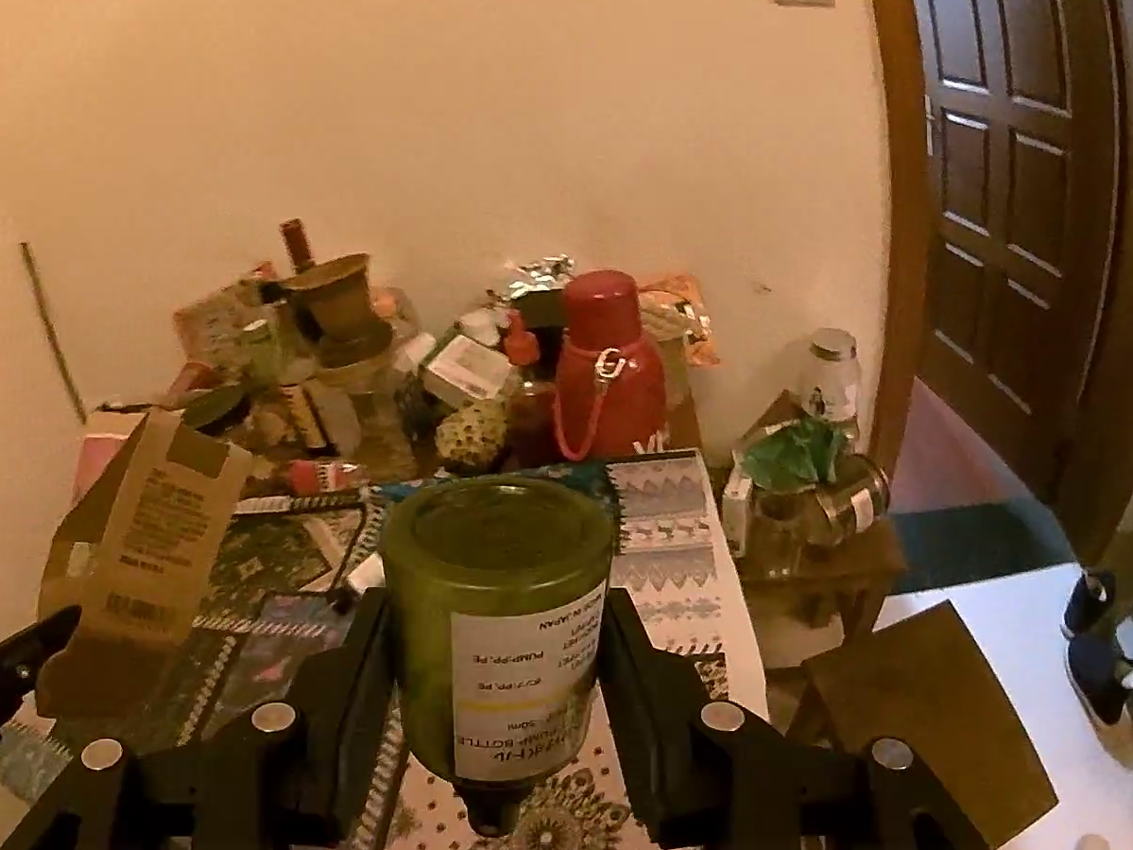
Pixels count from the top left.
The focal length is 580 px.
estimated width of the green pump bottle @ (496,613) (m): 0.04
